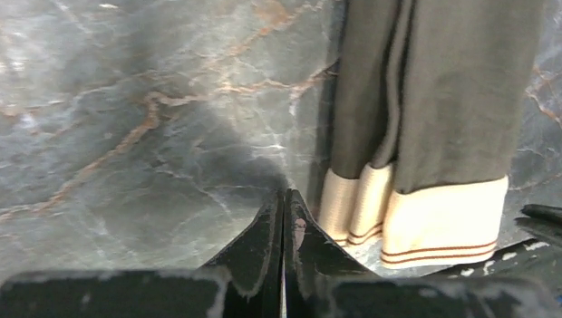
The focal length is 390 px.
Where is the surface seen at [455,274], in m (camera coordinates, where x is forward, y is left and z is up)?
(0.218, -0.098, -0.065)

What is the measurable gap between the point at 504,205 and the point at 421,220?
92 mm

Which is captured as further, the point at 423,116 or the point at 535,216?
the point at 535,216

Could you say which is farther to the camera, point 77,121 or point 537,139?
point 537,139

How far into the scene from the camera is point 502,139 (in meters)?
0.15

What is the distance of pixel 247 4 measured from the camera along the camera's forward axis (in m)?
0.12

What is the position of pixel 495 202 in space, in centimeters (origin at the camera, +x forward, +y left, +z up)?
(15.6, -8.7, -1.8)

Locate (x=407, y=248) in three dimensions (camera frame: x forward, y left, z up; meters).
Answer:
(0.155, -0.050, -0.036)

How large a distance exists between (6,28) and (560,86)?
0.758 feet

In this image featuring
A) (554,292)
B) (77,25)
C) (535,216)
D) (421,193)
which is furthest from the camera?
(554,292)

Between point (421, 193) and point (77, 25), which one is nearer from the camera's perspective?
point (77, 25)

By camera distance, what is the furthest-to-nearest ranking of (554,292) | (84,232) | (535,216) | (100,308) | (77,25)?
(554,292) → (535,216) → (84,232) → (77,25) → (100,308)

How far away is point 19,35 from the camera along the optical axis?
102mm

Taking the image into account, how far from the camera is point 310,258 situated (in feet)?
0.28

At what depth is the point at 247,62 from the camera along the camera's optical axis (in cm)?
12.7

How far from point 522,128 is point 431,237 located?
0.09m

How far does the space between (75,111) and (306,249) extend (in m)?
0.08

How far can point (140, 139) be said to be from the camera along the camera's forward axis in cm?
12.4

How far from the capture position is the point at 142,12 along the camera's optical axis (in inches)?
4.34

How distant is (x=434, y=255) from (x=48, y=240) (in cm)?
14.1

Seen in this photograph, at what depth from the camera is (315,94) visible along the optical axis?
14.1cm

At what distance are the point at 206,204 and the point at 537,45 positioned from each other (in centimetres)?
14.1

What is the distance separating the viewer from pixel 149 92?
120 mm
